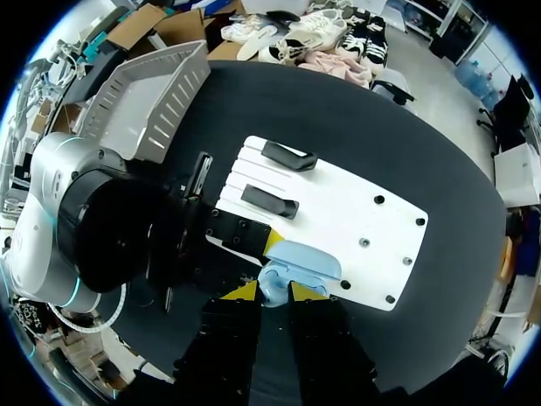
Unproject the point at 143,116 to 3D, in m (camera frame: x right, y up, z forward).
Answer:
(-0.281, 0.195, 0.306)

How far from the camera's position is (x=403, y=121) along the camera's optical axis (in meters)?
0.24

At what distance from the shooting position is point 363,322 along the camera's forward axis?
208 mm

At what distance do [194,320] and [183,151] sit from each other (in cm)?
28.0

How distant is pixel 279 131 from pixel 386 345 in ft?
1.29

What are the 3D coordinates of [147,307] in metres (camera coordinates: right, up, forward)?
(-0.237, -0.194, 0.250)

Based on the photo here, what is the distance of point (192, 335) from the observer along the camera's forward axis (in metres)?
0.24

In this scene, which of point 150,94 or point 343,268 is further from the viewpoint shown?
point 150,94

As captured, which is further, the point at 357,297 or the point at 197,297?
the point at 197,297

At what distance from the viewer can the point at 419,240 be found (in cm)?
20.3

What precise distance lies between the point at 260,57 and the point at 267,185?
57.7 cm

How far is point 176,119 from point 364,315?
439 millimetres

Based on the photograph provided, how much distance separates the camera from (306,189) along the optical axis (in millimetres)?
233

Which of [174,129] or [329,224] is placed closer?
[329,224]

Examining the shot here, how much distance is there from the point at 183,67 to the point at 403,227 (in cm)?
40.9

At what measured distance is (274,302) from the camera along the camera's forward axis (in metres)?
0.10

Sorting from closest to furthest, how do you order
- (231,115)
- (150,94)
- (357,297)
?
(357,297), (231,115), (150,94)

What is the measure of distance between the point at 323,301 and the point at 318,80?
0.33 metres

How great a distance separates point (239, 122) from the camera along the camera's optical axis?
0.27 m

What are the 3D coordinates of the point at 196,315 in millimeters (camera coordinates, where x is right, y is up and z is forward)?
(-122, -179, 240)

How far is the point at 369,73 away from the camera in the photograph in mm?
420

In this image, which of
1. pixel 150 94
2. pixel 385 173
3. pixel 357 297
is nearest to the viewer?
pixel 357 297

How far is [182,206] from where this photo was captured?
0.12 m
